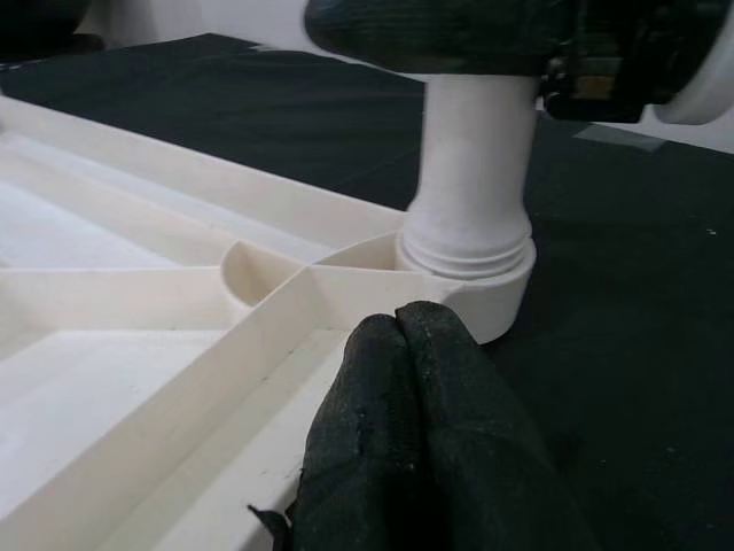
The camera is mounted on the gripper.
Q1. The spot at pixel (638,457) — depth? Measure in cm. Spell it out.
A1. seventeen centimetres

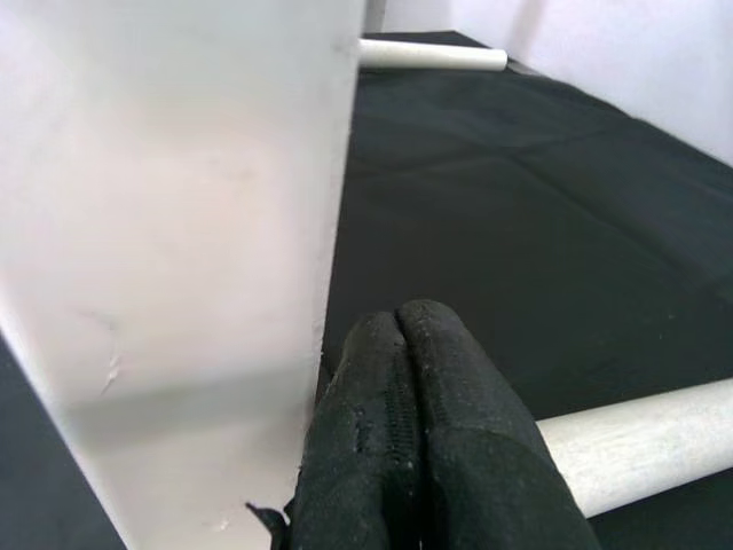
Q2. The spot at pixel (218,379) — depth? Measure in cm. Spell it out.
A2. seven centimetres

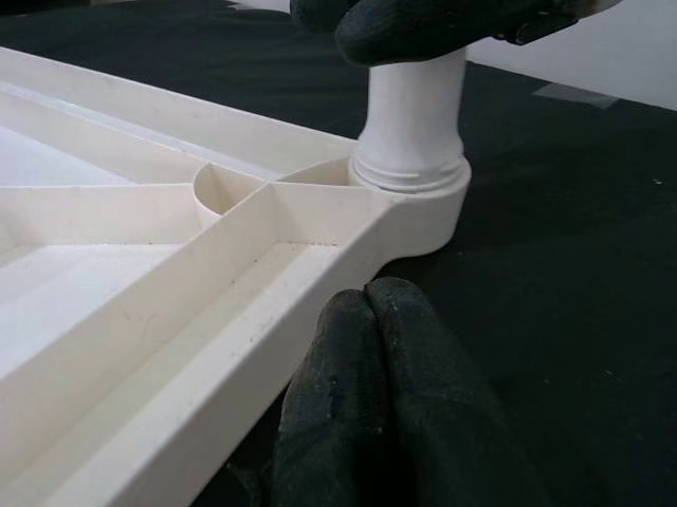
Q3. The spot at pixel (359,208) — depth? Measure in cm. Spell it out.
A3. twenty centimetres

